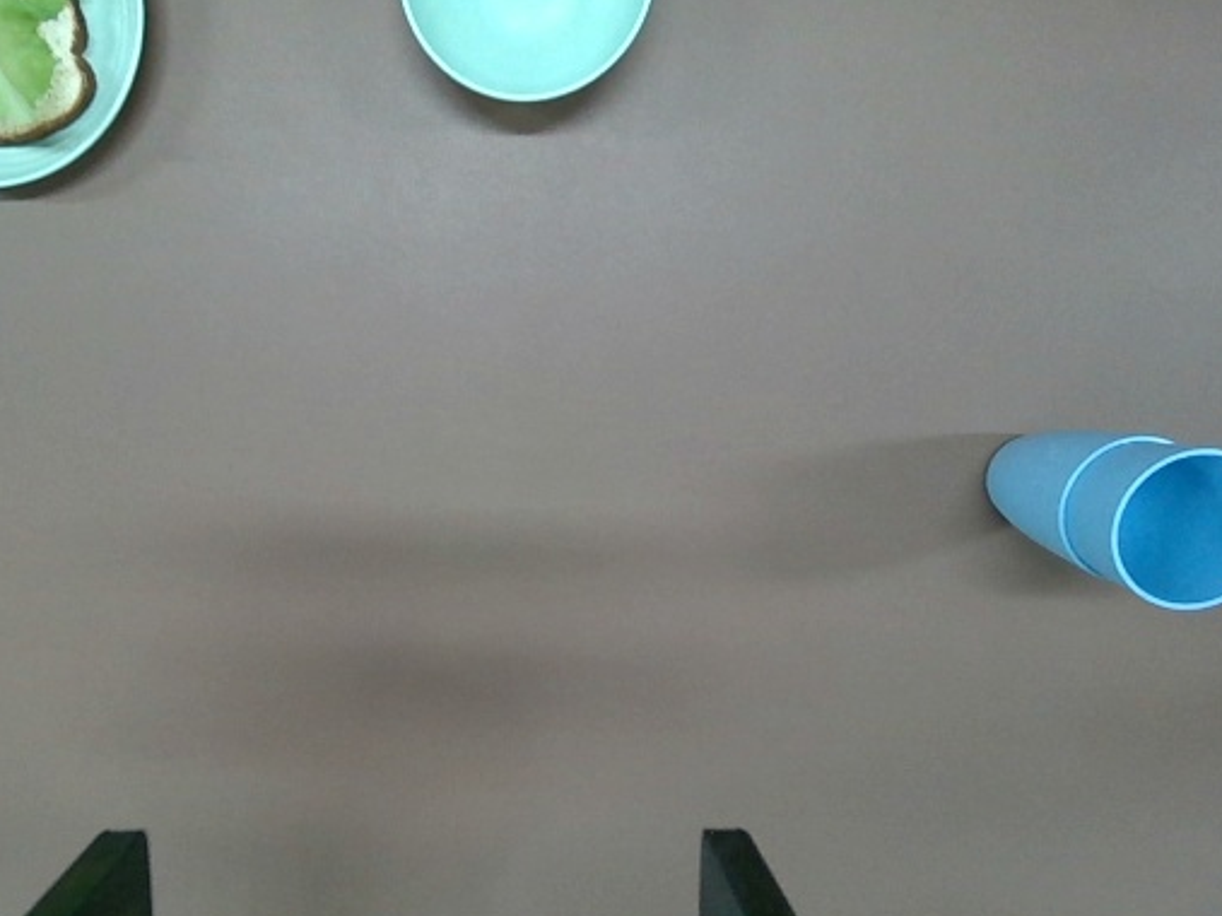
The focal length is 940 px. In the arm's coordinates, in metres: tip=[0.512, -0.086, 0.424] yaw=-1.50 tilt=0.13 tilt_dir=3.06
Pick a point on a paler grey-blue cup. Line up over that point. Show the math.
Paler grey-blue cup: pixel (1097, 517)
Where the gripper would land: (484, 446)
Offset right in the picture: about 0.307 m
Offset up in the picture: about -0.019 m
Picture right, in the arm's axes = (cos(yaw), sin(yaw)) = (cos(-1.50), sin(-1.50)) = (0.071, -0.997)
Picture up, in the arm's axes = (-sin(yaw), cos(yaw)) = (0.997, 0.071)
Move = offset right * picture right + offset up * picture up = 0.307 * (0.071, -0.997) + (-0.019) * (0.997, 0.071) = (0.003, -0.307) m
Target = tip + move = (0.512, -0.086) + (0.003, -0.307) = (0.515, -0.393) m
Distance to move = sqrt(0.003^2 + (-0.307)^2) = 0.307 m
Lined up already (within 0.02 m)? 0.307 >= 0.02, so no
